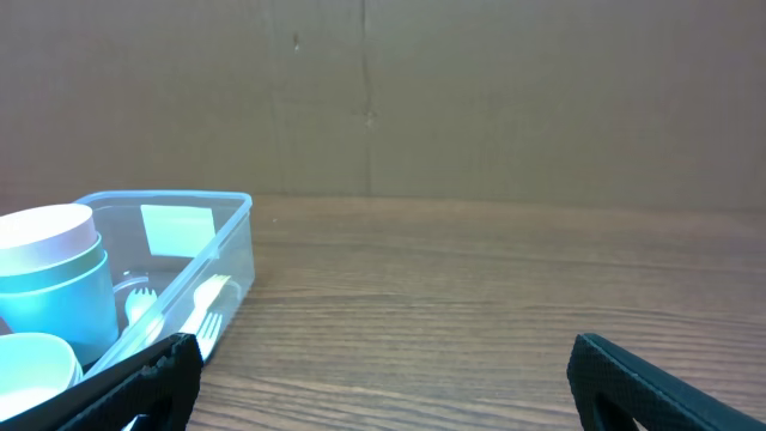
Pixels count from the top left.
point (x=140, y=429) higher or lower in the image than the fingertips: lower
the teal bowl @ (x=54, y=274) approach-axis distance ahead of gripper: 161 millimetres
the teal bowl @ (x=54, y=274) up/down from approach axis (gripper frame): 85 millimetres down
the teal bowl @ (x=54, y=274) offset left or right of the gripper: 237 millimetres to the left
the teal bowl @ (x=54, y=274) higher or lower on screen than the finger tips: higher
